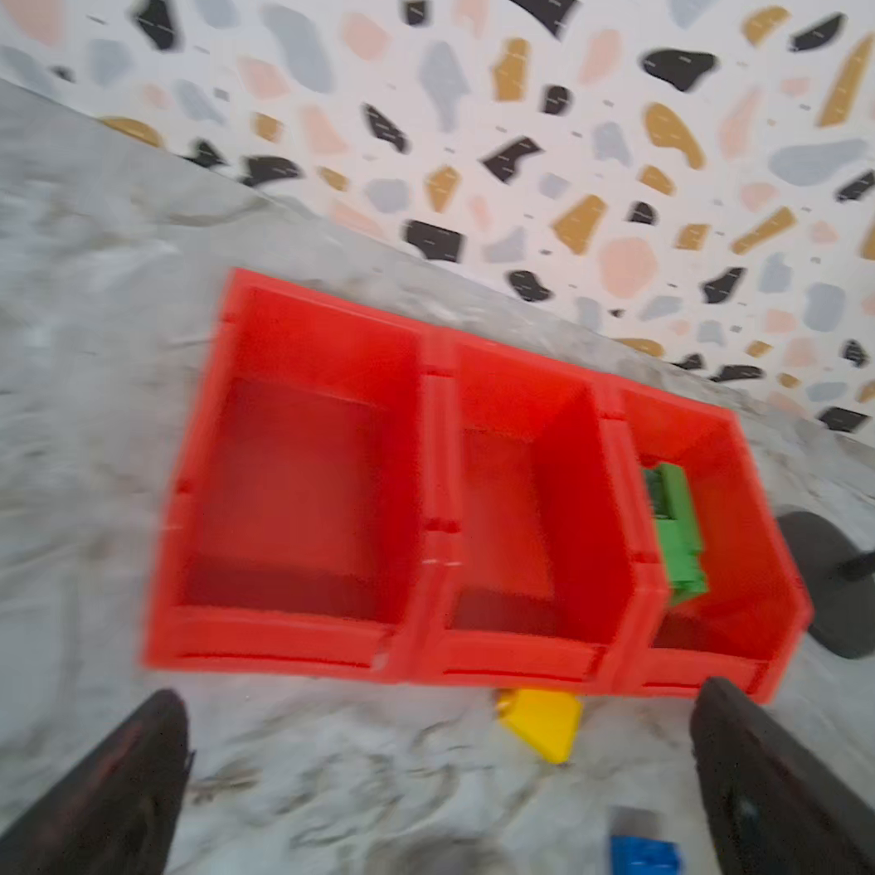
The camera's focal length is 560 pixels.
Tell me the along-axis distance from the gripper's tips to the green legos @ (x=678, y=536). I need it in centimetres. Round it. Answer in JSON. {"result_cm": 23}
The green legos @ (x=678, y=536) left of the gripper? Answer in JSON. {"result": false}
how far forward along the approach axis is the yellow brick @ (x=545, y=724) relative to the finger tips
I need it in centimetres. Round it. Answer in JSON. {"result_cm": 14}
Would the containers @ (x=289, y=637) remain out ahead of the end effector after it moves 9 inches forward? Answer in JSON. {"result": false}
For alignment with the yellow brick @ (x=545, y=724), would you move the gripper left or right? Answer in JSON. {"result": "right"}
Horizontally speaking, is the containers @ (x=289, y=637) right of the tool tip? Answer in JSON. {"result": false}
